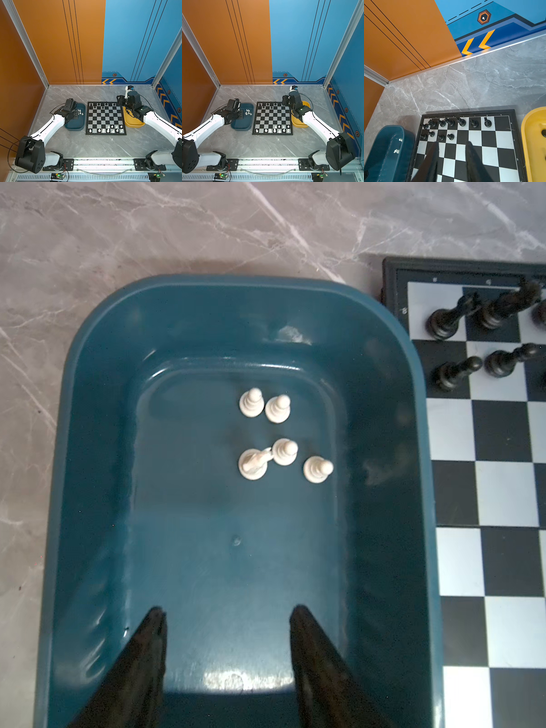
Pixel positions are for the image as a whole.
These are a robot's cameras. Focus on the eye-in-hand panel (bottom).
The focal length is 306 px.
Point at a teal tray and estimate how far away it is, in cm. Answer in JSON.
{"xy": [95, 466], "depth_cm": 15.7}
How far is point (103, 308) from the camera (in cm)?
13.9
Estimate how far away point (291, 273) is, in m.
0.217
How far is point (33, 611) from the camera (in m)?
0.185
